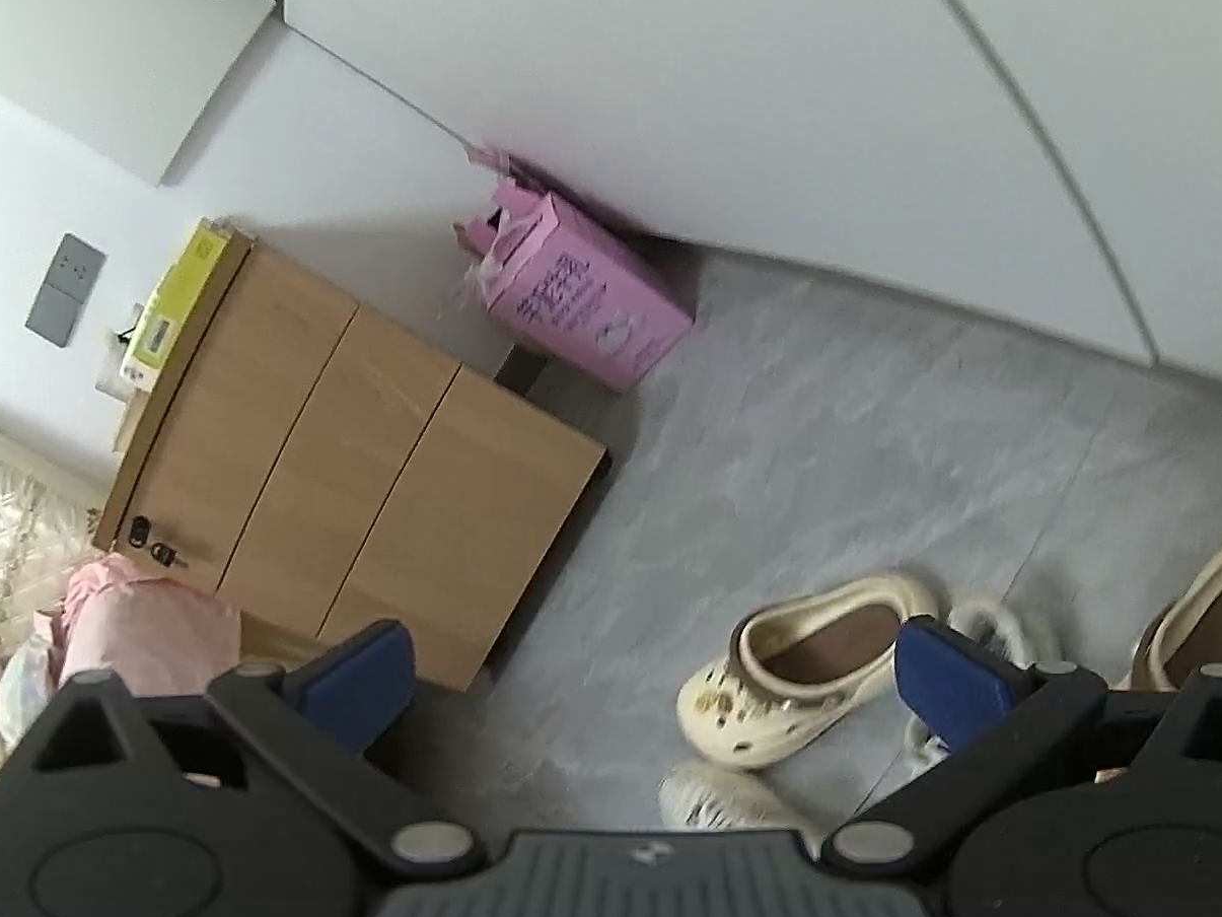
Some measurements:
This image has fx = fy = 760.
If the robot was trying to centre the cream slipper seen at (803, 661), did its aim overshoot to the left?
Yes

Where should a text box go to avoid covering the cream slipper, right or left?
Left

